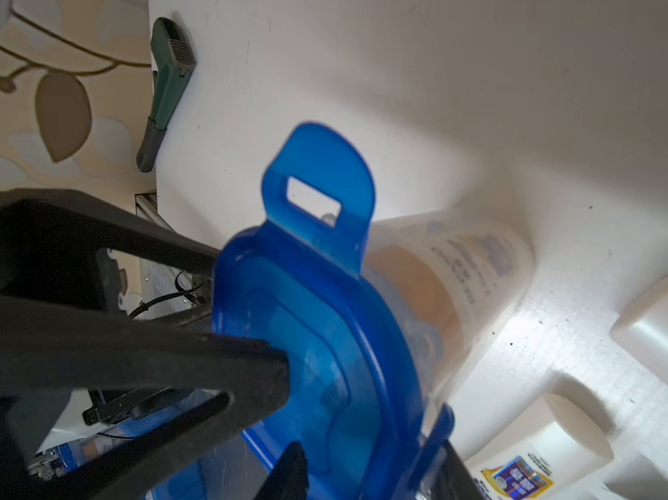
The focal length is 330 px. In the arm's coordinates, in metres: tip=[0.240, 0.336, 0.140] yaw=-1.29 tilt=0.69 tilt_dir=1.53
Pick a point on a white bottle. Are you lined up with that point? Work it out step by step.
White bottle: pixel (551, 447)
Where the gripper would land if it went straight down: (365, 458)
Error right in the picture: about 0.036 m
Error up in the picture: about -0.054 m, ignoring height (the point only appears above the landing spot because of the viewpoint)
Picture right, in the arm's axes = (cos(yaw), sin(yaw)) = (cos(-1.29), sin(-1.29)) = (0.277, -0.961)
Picture up, in the arm's axes = (-sin(yaw), cos(yaw)) = (0.961, 0.277)
Move = error right * picture right + error up * picture up = 0.036 * (0.277, -0.961) + (-0.054) * (0.961, 0.277) = (-0.042, -0.050) m
Target = tip + move = (0.240, 0.336) + (-0.042, -0.050) = (0.198, 0.286) m
Distance to move = sqrt((-0.042)^2 + (-0.050)^2) = 0.065 m
Lined up (within 0.02 m)? 0.065 >= 0.02, so no
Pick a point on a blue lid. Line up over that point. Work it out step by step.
Blue lid: pixel (294, 297)
Where the gripper would land if it went straight down: (365, 458)
Error right in the picture: about -0.016 m
Error up in the picture: about 0.045 m
Picture right, in the arm's axes = (cos(yaw), sin(yaw)) = (cos(-1.29), sin(-1.29)) = (0.277, -0.961)
Picture up, in the arm's axes = (-sin(yaw), cos(yaw)) = (0.961, 0.277)
Move = error right * picture right + error up * picture up = -0.016 * (0.277, -0.961) + 0.045 * (0.961, 0.277) = (0.039, 0.028) m
Target = tip + move = (0.240, 0.336) + (0.039, 0.028) = (0.279, 0.364) m
Distance to move = sqrt(0.039^2 + 0.028^2) = 0.048 m
Lined up already (within 0.02 m)? 0.048 >= 0.02, so no
